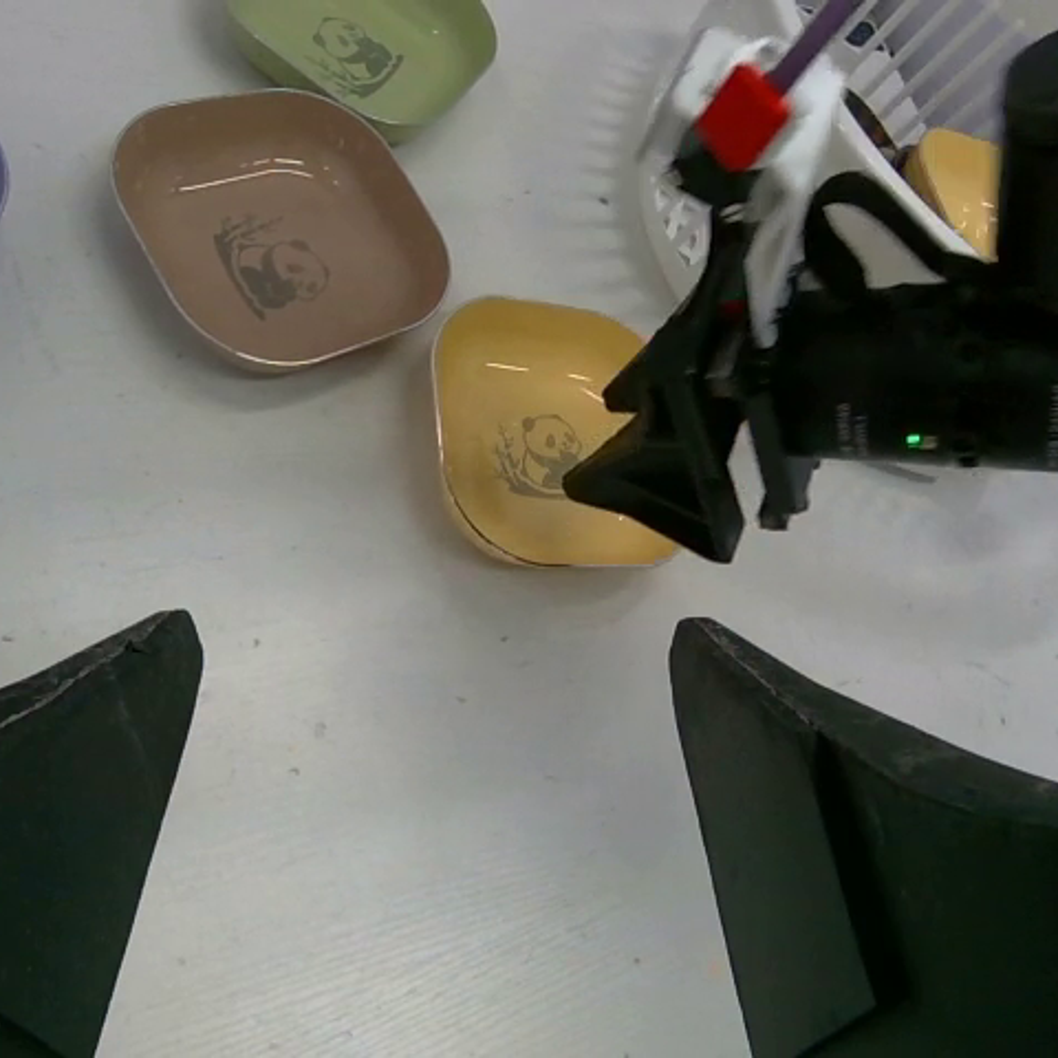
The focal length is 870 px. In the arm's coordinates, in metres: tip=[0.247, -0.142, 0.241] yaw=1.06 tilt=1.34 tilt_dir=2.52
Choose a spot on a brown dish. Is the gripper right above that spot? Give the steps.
Brown dish: at (289, 236)
Where the gripper would land: (212, 797)
Gap right in the picture ≈ 0.001 m
Gap up in the picture ≈ 0.270 m
Picture right, in the arm's axes = (cos(yaw), sin(yaw)) = (cos(1.06), sin(1.06)) = (0.489, 0.872)
Picture up, in the arm's axes = (-sin(yaw), cos(yaw)) = (-0.872, 0.489)
Move = gap right × picture right + gap up × picture up = 0.001 × (0.489, 0.872) + 0.270 × (-0.872, 0.489) = (-0.235, 0.133) m
Target = tip + move = (0.247, -0.142) + (-0.235, 0.133) = (0.012, -0.009) m
Length of the move = √((-0.235)² + 0.133²) = 0.270 m
Lined up (within 0.02 m)? 0.270 ≥ 0.02, so no
